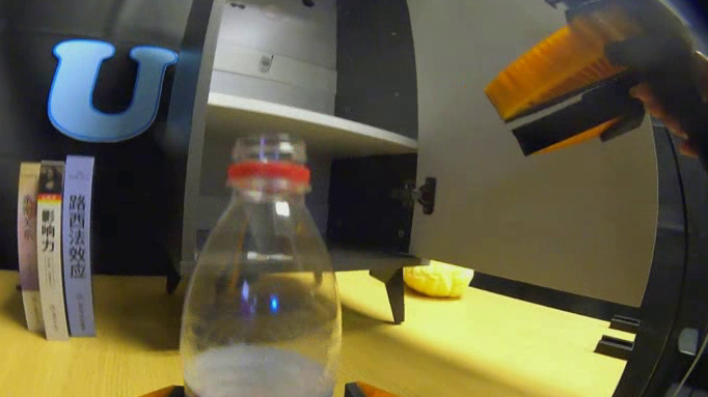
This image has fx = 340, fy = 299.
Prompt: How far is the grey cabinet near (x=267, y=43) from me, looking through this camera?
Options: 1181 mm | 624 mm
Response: 624 mm

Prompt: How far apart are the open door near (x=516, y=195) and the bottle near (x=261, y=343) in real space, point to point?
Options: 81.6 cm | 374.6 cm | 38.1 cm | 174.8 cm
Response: 38.1 cm

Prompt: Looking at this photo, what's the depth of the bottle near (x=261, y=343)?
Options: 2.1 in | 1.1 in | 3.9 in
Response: 3.9 in

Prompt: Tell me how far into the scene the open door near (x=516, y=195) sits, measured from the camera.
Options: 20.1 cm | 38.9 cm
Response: 38.9 cm

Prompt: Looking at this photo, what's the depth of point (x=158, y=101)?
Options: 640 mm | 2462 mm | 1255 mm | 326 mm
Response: 640 mm

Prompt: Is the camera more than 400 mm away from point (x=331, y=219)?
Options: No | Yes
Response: Yes

